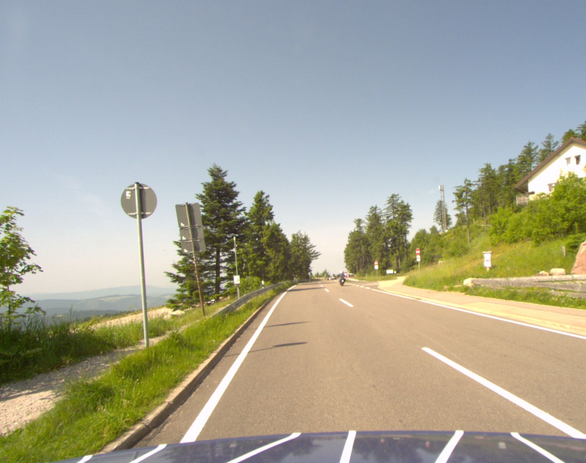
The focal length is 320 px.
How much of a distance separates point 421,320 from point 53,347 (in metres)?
9.23

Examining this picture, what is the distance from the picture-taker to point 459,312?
10.2m

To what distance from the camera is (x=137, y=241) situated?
590 cm

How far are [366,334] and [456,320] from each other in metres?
3.23

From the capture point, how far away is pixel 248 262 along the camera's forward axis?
1565 inches

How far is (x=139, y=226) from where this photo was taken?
5.91 meters

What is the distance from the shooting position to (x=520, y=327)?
7.15 meters

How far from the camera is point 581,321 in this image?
21.7ft

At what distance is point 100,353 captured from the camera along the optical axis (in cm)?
805

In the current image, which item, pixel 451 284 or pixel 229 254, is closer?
pixel 451 284

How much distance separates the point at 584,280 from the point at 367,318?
8.52m

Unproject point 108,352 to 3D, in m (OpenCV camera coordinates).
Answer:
(-4.41, 3.02, 8.45)

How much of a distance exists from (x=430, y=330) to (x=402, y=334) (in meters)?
0.92

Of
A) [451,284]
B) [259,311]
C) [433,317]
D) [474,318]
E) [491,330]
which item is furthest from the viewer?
[451,284]

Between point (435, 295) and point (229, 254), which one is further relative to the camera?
point (229, 254)

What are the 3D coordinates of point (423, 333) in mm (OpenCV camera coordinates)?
(3331, 2572, 7380)

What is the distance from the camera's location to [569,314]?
300 inches

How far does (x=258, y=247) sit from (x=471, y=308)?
132ft

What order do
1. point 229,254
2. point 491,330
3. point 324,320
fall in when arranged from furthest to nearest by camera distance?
point 229,254 → point 324,320 → point 491,330

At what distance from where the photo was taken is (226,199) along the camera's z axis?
1150 inches

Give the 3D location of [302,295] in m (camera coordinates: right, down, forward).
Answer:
(0.83, 4.73, 23.18)

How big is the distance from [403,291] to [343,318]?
33.8ft

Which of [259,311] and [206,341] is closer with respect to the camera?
[206,341]
